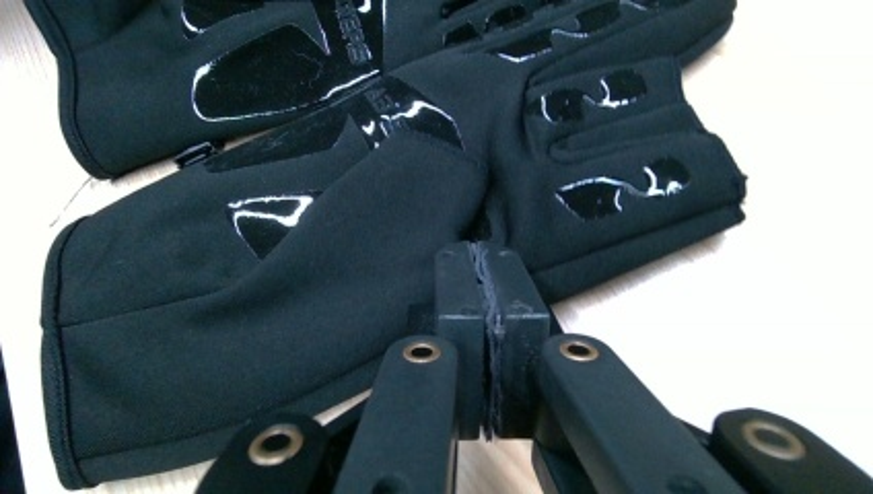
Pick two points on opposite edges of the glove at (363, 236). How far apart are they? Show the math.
Actual size ≈ 21.5 cm
Edges: (44, 381), (680, 94)
Size in pixels = √((680 − 44)² + (381 − 94)²) = 698 px
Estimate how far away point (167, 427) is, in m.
0.107
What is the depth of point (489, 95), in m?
0.162
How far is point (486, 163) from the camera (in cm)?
15.2
